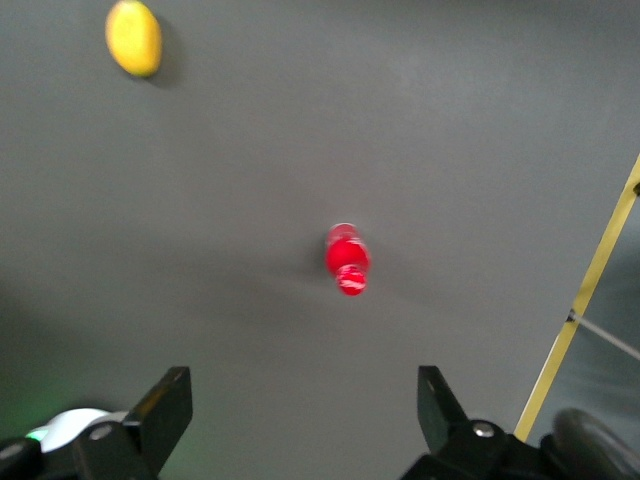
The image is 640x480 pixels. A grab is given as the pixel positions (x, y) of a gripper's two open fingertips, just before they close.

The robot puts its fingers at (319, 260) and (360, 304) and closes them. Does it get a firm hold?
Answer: Yes

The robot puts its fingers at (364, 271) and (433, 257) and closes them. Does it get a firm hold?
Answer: No

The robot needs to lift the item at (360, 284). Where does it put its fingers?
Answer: [[325, 274], [371, 263]]

